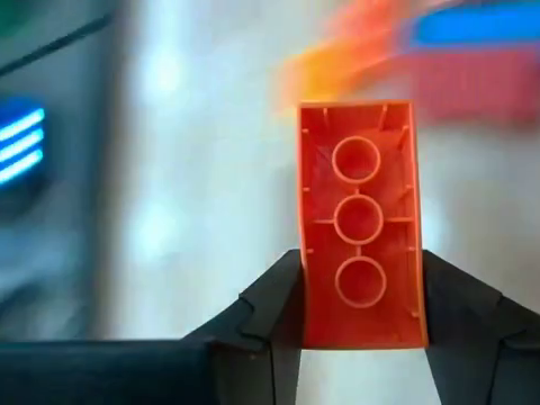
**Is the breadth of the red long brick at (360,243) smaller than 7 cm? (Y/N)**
Y

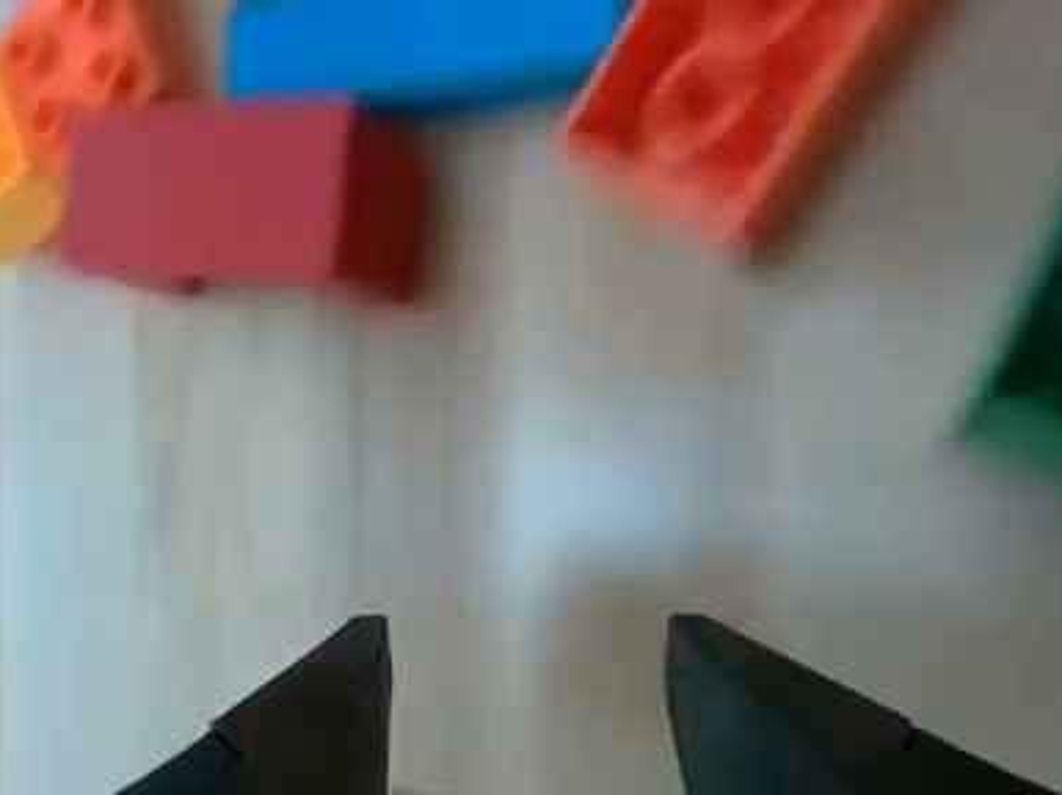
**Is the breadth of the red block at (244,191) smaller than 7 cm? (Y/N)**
Y

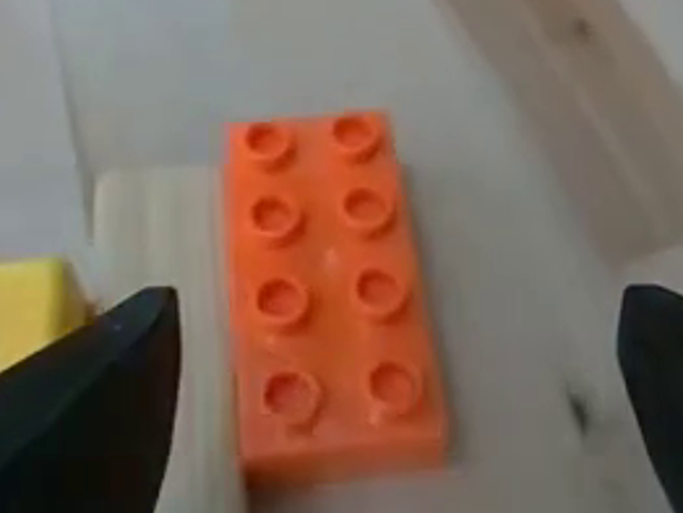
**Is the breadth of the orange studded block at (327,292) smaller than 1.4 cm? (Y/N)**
N

